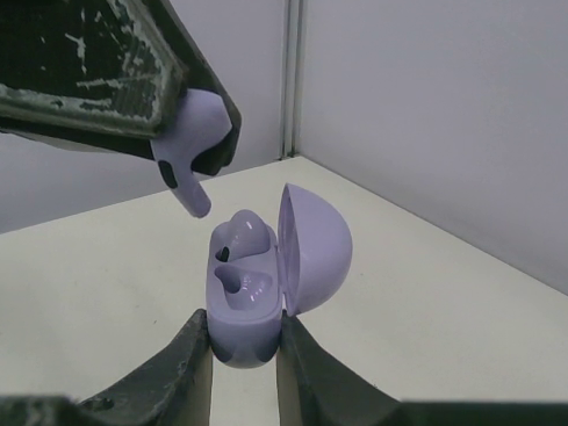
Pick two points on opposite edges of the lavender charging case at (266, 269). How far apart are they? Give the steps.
Real span: about 4.7 cm
Opposite edges: (208, 330), (329, 204)
Apparent span = sqrt((329 - 208)^2 + (330 - 204)^2) = 175 px
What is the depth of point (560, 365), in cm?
44.1
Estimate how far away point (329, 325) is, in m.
0.49
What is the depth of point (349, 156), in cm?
80.7
